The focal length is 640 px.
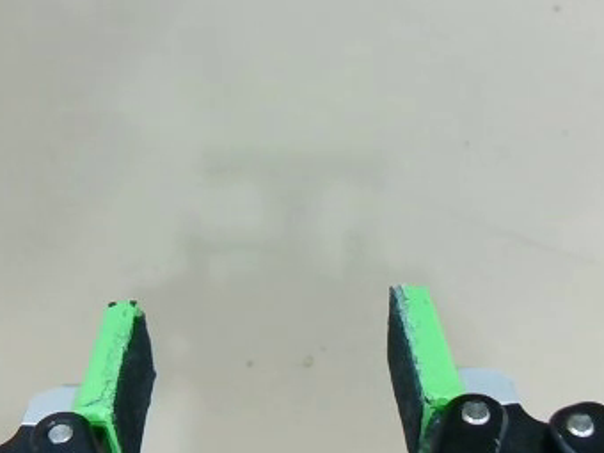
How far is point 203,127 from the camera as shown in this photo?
27.7cm

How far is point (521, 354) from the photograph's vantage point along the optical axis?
0.969ft

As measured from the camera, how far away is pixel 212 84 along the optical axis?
0.909 ft

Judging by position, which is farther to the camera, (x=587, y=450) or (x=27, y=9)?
(x=27, y=9)

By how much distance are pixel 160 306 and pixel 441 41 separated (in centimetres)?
17.5

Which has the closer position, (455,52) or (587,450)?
(587,450)

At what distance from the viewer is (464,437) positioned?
94 mm

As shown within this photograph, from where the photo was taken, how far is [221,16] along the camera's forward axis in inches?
10.88

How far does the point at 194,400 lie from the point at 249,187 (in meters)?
0.099

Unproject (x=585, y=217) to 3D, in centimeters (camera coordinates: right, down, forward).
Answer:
(13.9, -0.3, 29.6)

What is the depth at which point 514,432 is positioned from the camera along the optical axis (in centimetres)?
10.1

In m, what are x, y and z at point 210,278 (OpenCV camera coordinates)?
(-0.040, 0.023, 0.280)

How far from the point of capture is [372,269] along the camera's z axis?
0.287 meters

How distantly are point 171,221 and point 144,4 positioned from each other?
0.325 feet

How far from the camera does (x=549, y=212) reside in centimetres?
29.4

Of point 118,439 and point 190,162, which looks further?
point 190,162

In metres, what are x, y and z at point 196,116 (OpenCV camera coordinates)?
(-0.046, -0.048, 0.277)

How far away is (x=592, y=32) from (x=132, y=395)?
0.280m

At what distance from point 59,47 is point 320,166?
13.1 cm

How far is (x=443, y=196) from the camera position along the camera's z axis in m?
0.288

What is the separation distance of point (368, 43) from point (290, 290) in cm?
11.6
